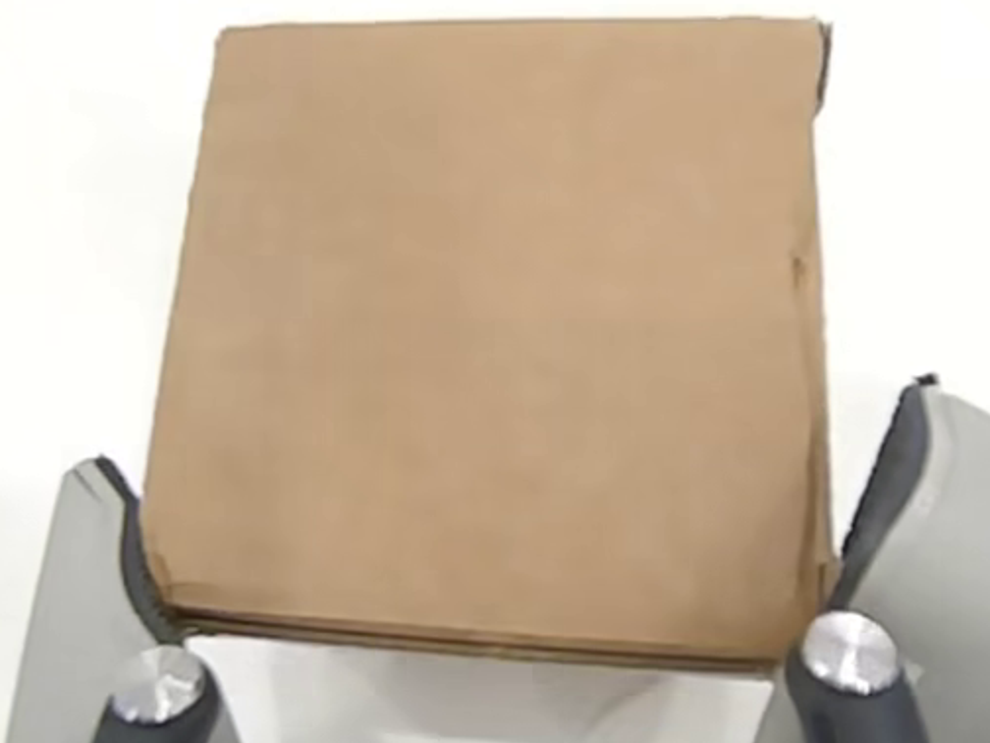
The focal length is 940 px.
the cardboard seen at (497,348) depth:
0.111 m.
breadth of the cardboard seen at (497,348):
0.079 m.
